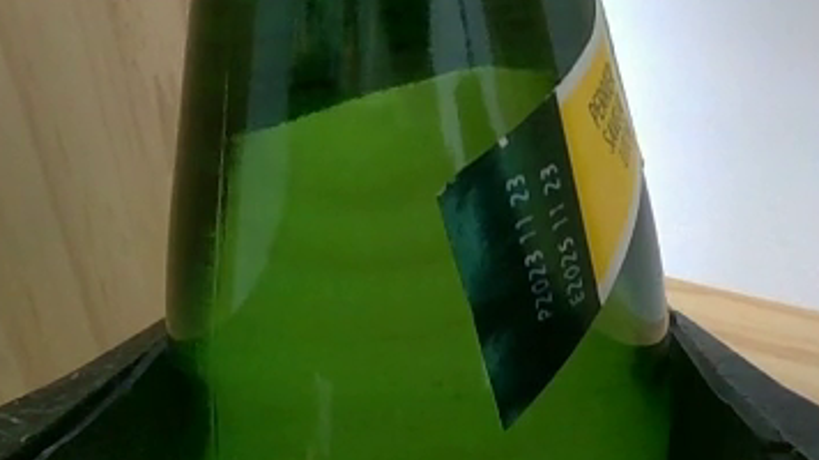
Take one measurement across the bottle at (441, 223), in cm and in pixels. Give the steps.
True size ≈ 5.6 cm
Edge pixels: (171, 223), (652, 223)
Apparent size = 652 - 171 = 481 px
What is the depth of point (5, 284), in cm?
14.6
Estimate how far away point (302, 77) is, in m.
0.086
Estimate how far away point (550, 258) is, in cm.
9.6
